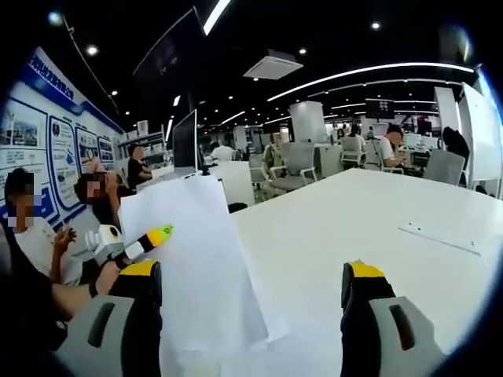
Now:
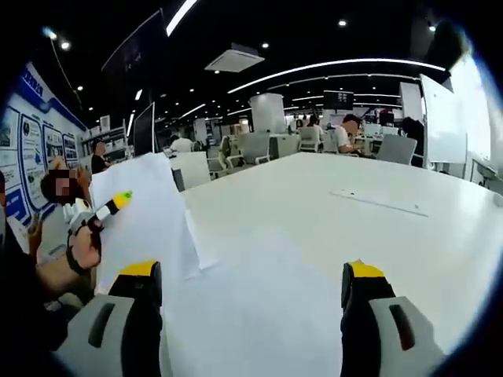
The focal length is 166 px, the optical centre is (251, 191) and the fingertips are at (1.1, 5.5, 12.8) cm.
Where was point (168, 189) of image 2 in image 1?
[218, 220]
